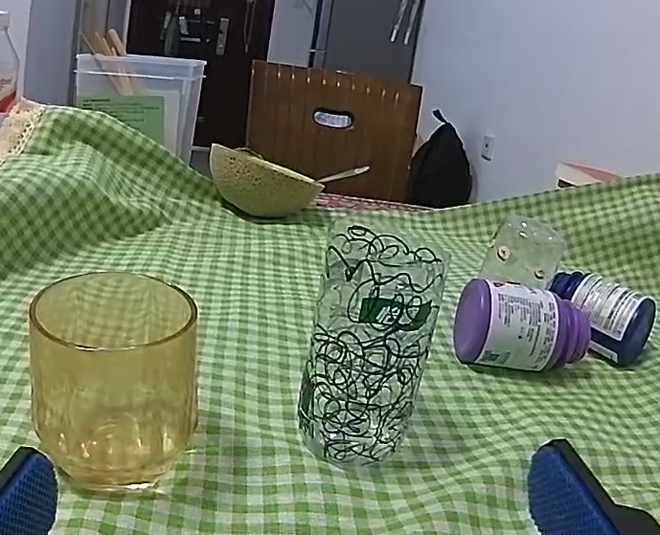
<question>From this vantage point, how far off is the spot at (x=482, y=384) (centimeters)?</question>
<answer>Roughly 40.5 centimeters.</answer>
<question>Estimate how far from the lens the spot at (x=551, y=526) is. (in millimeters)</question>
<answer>101 millimeters from the camera.</answer>
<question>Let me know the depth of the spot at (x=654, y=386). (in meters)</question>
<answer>I'd say 0.427 meters.</answer>
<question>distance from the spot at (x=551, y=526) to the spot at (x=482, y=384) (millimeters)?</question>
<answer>About 312 millimeters, straight-line.</answer>
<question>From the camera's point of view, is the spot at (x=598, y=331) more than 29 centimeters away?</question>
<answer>yes</answer>
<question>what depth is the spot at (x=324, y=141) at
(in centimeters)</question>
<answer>The depth is 130.9 centimeters.</answer>
